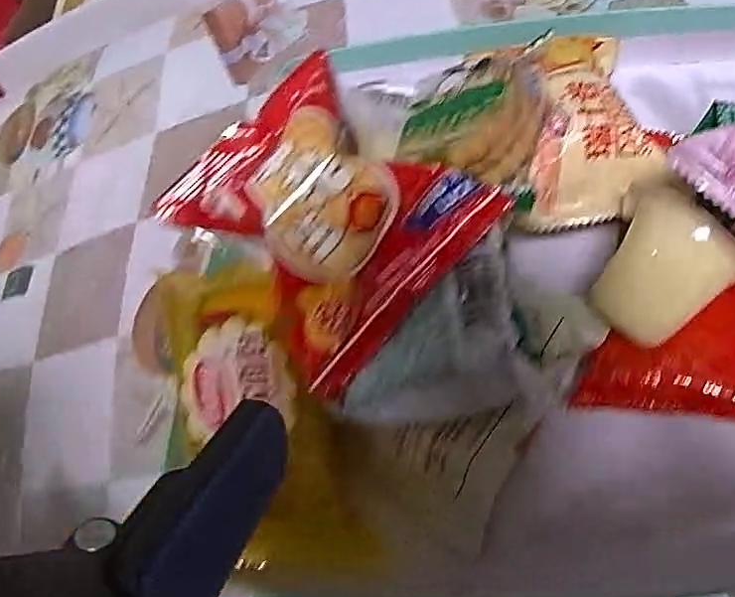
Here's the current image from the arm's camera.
Query: the depth at the spot at [464, 492], in cm?
Result: 17.1 centimeters
Query: How far back from the lens is the spot at [560, 544], in cm?
Result: 16.5 centimeters
Query: how far is the spot at [385, 53] from the spot at [292, 146] in real life
I need it in cm.
Result: 14.4 centimeters
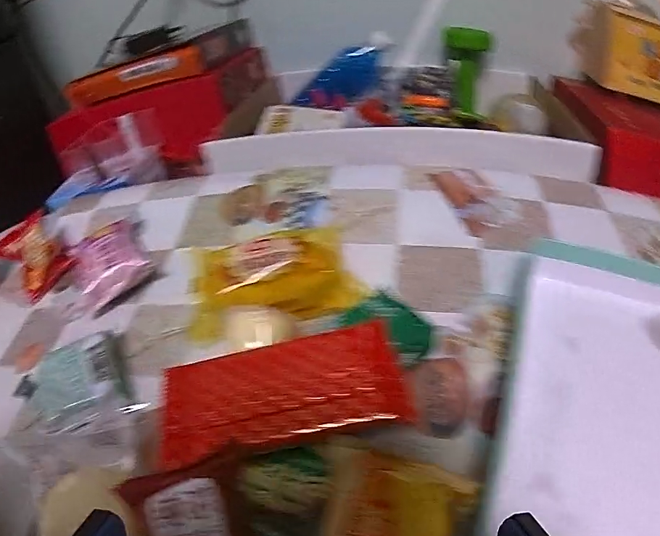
Query: the depth at the spot at [105, 323], in cm?
Result: 30.2 centimeters
Query: How far back from the lens is the spot at [111, 373], in cm?
Result: 22.8 centimeters
Query: how far is the spot at [655, 427] from the spot at [111, 373] in real life
I need it in cm.
Result: 30.6 centimeters
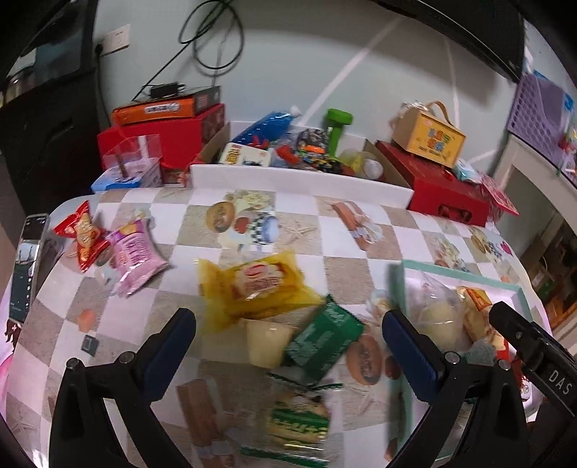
Query: the depth at the spot at [317, 133], in cm?
Result: 52.4 centimeters
Query: How far back from the lens is the spot at [318, 244], in cm?
Result: 27.9 centimeters
Query: how far is the spot at [317, 133] from the spot at [385, 93] in real life
I need it in cm.
Result: 24.9 centimeters
